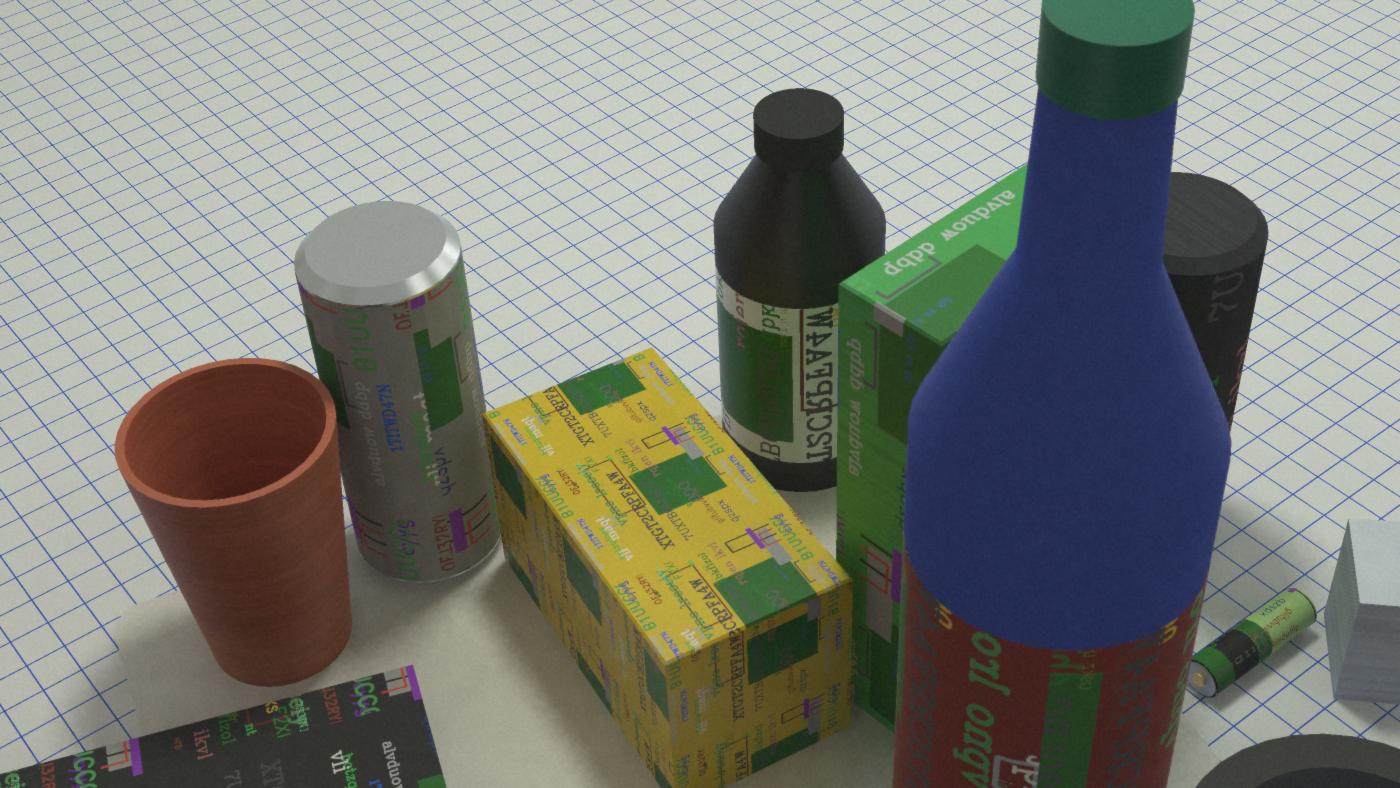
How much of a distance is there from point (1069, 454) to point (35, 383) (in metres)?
0.49

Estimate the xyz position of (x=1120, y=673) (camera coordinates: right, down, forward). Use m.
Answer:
(0.101, 0.067, 0.466)

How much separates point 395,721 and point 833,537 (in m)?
0.17

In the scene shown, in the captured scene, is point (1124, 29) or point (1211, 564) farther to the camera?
point (1211, 564)

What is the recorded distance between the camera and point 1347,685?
2.060 ft

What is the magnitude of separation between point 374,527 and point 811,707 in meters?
0.17

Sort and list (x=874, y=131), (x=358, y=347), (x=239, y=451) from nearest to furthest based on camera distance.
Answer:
(x=358, y=347) < (x=239, y=451) < (x=874, y=131)

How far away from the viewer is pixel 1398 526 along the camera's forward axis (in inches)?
24.64

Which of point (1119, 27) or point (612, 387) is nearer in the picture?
point (1119, 27)

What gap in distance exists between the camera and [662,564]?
0.59 m

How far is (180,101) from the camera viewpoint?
930 millimetres

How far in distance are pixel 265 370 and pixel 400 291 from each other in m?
0.06

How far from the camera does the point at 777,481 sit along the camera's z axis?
712 mm

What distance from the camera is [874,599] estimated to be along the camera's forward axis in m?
0.60

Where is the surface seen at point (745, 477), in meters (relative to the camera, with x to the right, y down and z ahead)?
(0.015, 0.027, 0.618)

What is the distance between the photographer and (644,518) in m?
0.61

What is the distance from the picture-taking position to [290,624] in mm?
633
